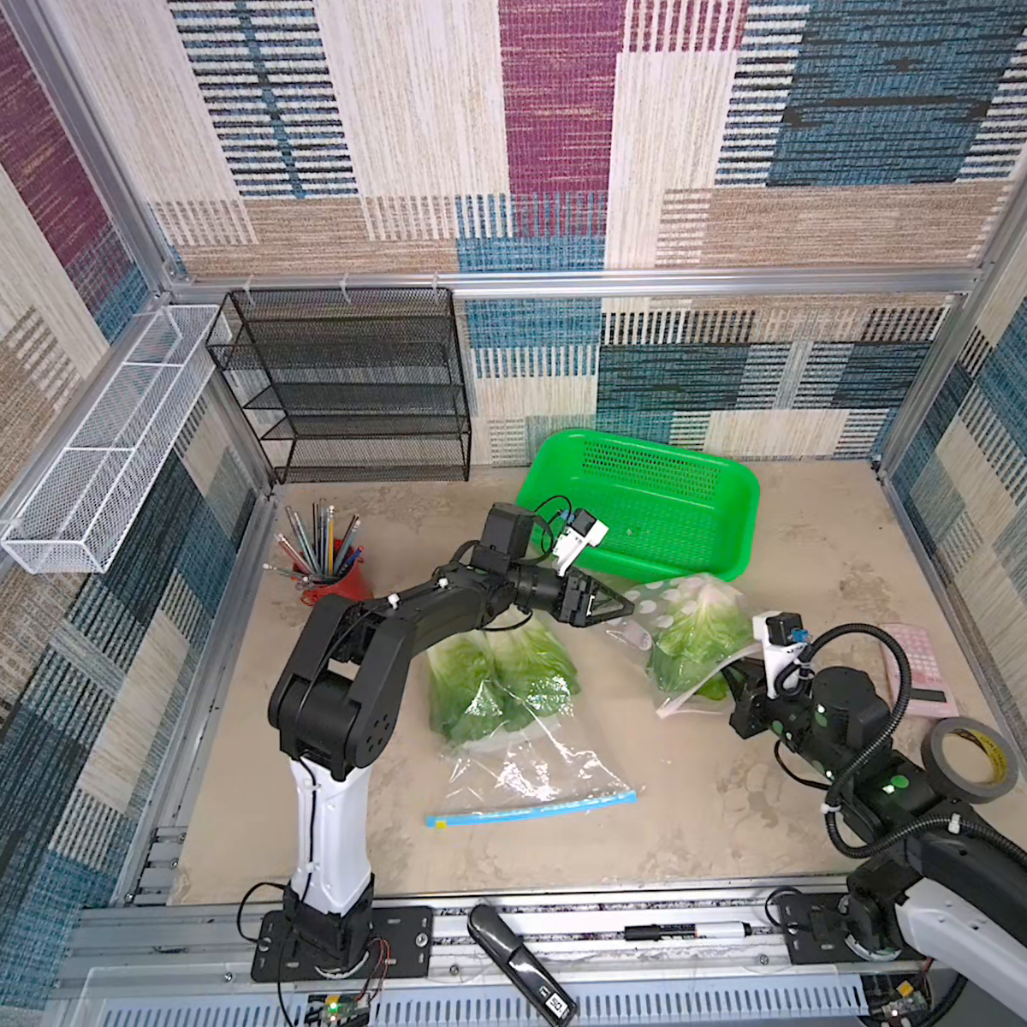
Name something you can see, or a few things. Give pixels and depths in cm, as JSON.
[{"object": "black wire mesh shelf", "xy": [335, 385], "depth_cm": 111.4}]
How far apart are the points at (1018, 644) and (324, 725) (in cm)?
94.5
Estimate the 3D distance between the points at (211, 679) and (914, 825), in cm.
94.7
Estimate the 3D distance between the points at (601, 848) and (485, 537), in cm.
41.7
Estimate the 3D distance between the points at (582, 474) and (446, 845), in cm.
65.4
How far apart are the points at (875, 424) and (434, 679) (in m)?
0.920
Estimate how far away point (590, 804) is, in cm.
80.7
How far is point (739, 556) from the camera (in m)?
0.987
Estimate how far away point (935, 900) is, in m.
0.625
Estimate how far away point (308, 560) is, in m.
0.970
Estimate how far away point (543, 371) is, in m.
1.111
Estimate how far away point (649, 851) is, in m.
0.814
